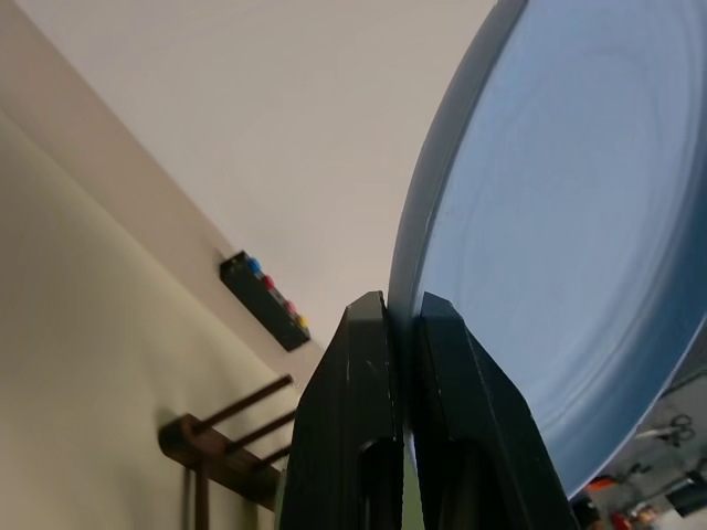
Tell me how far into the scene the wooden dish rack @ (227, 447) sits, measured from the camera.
32.6 centimeters.
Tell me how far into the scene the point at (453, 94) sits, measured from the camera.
7.9 centimeters.
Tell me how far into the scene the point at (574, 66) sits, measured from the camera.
11.6 centimeters.
